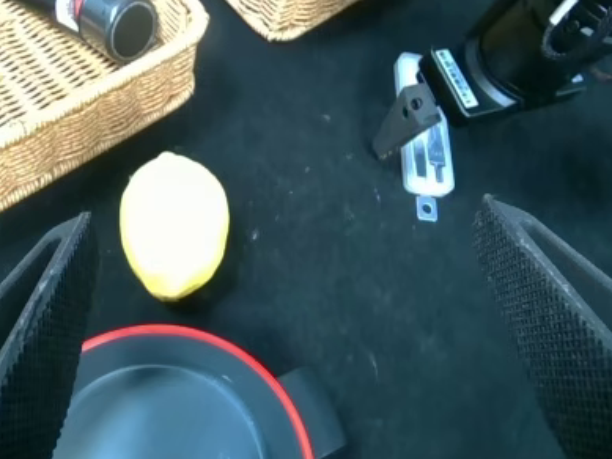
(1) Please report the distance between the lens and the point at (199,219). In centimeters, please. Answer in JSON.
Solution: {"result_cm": 28.0}
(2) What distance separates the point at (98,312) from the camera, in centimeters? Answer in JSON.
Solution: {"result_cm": 29.3}
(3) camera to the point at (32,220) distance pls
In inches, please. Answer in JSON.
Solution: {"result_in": 11.9}
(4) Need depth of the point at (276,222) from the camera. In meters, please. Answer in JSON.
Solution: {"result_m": 0.351}
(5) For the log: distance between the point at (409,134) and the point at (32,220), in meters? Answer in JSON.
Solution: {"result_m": 0.250}
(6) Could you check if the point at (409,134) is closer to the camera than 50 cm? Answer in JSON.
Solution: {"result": true}
